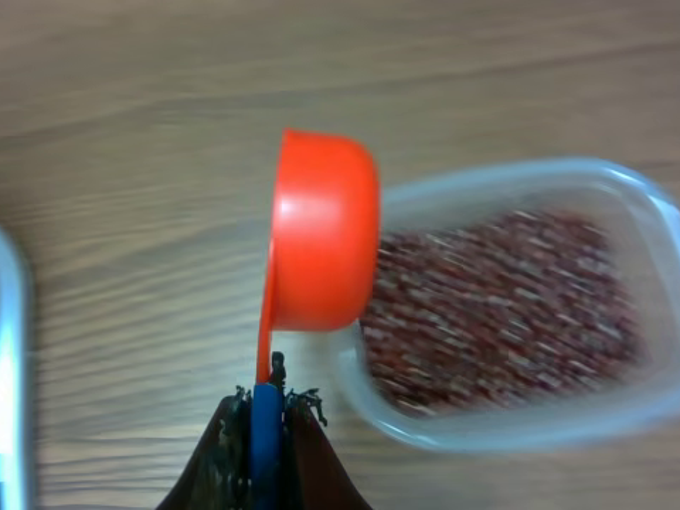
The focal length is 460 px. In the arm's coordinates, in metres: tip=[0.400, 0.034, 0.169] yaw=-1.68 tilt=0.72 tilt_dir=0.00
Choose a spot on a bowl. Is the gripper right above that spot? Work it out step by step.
Bowl: at (588, 186)
Where the gripper would land: (309, 400)
Gap right in the image ≈ 0.137 m
Gap up in the image ≈ 0.100 m
Image right, in the arm's axes = (cos(yaw), sin(yaw)) = (cos(-1.68), sin(-1.68)) = (-0.109, -0.994)
Image up, in the arm's axes = (-sin(yaw), cos(yaw)) = (0.994, -0.109)
Move = gap right · image right + gap up · image up = 0.137 · (-0.109, -0.994) + 0.100 · (0.994, -0.109) = (0.084, -0.147) m
Goal = tip + move = (0.400, 0.034) + (0.084, -0.147) = (0.484, -0.113) m
Distance to move = √(0.084² + (-0.147)²) = 0.169 m
Lined up (within 0.02 m)? 0.169 ≥ 0.02, so no
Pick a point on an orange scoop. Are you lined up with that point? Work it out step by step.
Orange scoop: at (325, 235)
Where the gripper would land: (309, 400)
Gap right in the image ≈ 0.011 m
Gap up in the image ≈ 0.040 m
Image right, in the arm's axes = (cos(yaw), sin(yaw)) = (cos(-1.68), sin(-1.68)) = (-0.109, -0.994)
Image up, in the arm's axes = (-sin(yaw), cos(yaw)) = (0.994, -0.109)
Move = gap right · image right + gap up · image up = 0.011 · (-0.109, -0.994) + 0.040 · (0.994, -0.109) = (0.039, -0.015) m
Goal = tip + move = (0.400, 0.034) + (0.039, -0.015) = (0.439, 0.019) m
Distance to move = √(0.039² + (-0.015)²) = 0.042 m
Lined up (within 0.02 m)? 0.042 ≥ 0.02, so no
